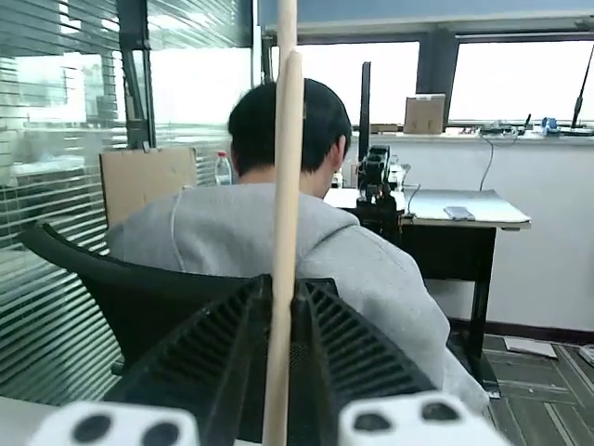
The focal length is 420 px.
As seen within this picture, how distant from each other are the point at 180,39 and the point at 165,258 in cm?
116.6

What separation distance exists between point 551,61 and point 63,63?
6.295ft

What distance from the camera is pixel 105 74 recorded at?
3.580ft

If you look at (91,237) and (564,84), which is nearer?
(91,237)

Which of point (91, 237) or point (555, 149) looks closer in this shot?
point (91, 237)

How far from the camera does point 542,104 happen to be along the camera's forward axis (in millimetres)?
1916

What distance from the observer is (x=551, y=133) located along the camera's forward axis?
1.83m

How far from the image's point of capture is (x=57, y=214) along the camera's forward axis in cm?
93.9

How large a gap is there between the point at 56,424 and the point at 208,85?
5.458 ft

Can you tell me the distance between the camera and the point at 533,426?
4.654 ft

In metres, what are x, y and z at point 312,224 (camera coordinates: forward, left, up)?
(0.479, -0.008, -0.001)

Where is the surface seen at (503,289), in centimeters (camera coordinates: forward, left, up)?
(198.8, -93.7, -31.2)

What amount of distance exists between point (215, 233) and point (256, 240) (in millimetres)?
50

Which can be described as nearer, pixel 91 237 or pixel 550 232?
pixel 91 237

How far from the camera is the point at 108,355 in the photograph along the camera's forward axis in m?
1.07

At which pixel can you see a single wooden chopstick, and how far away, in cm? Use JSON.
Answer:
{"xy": [287, 168], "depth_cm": 12.6}

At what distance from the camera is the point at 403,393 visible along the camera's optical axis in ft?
0.27

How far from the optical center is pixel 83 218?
3.307 feet
